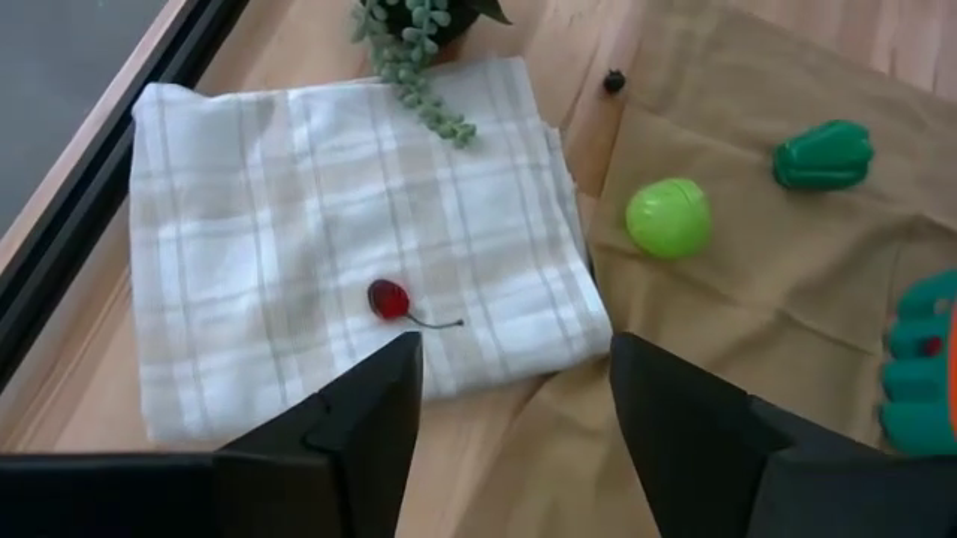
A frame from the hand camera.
Query: Is the folded white cloth near (344,224) beyond where the jaws end up after a 10 centimetres advance along their pointing direction?
Result: Yes.
Query: Question for the scene: gripper goes 30 centimetres ahead in its facing direction — is the red cherry near (391,299) still beyond it?
Result: No.
Query: The folded white cloth near (344,224), left of the hand or right of it?
Result: Left.
Query: You're trying to reach the red cherry near (391,299). Move left or right?
Result: Left.
